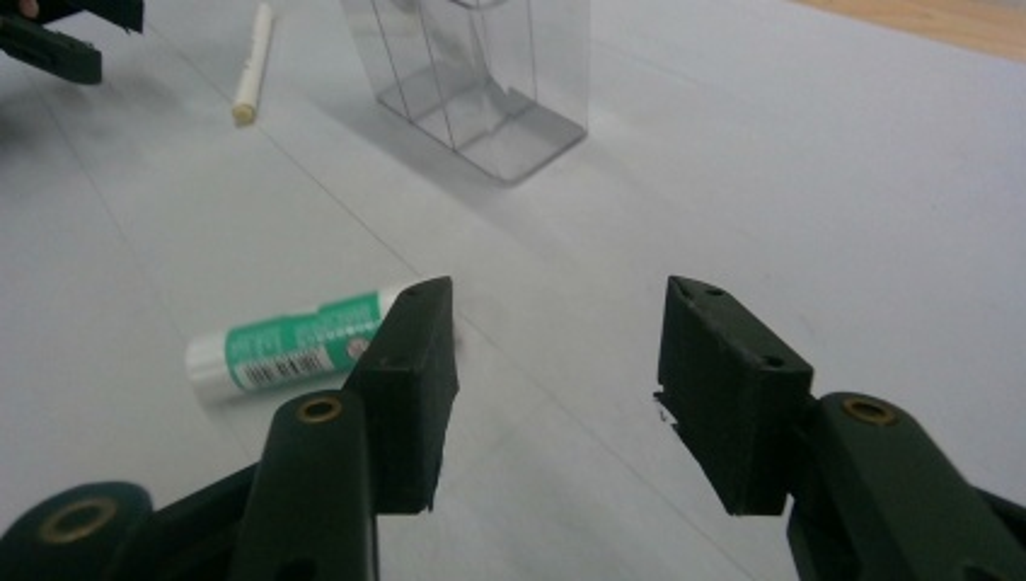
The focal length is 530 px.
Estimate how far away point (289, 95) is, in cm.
33.2
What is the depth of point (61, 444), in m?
0.20
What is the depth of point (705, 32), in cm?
32.1
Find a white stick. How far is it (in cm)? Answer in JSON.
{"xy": [248, 95], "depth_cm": 32.0}
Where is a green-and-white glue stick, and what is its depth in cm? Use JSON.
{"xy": [286, 349], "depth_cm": 18.4}
